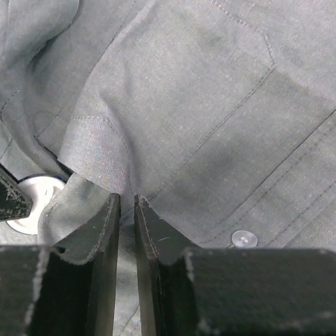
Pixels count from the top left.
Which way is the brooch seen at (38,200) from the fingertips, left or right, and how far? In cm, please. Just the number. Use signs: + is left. 5.3
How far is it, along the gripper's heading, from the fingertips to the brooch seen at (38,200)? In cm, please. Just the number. 0.9
